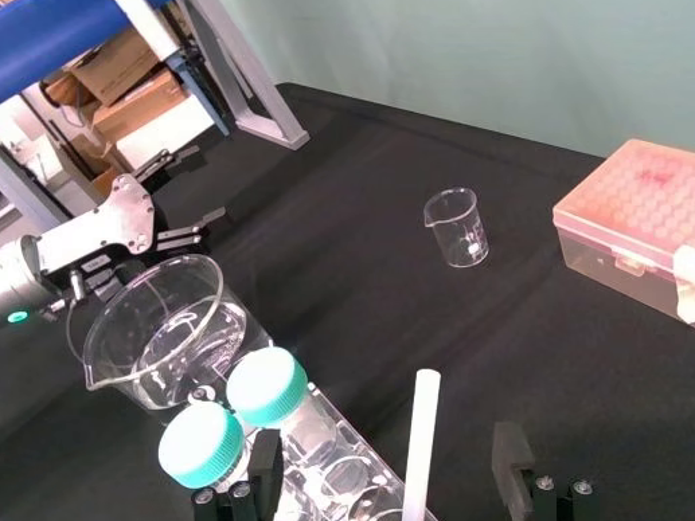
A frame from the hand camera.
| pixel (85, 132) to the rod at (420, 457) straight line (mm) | 2560 |
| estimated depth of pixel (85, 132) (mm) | 2339 |
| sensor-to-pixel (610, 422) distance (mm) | 282 |
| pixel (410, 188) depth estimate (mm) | 505 |
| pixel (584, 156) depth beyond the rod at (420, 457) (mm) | 287 |
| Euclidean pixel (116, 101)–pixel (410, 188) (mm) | 1543 |
